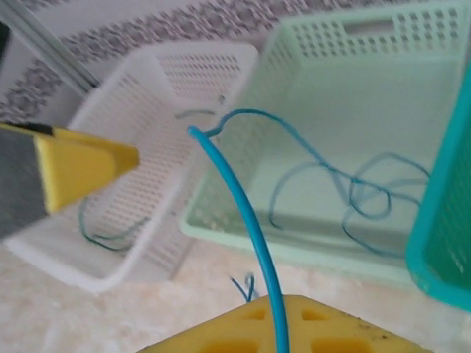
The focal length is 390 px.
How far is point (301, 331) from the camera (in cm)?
7.3
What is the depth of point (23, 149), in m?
0.17
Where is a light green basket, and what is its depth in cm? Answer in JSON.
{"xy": [366, 81], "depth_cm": 53.6}
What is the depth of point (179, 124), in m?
0.64
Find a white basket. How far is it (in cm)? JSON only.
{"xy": [165, 81], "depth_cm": 64.5}
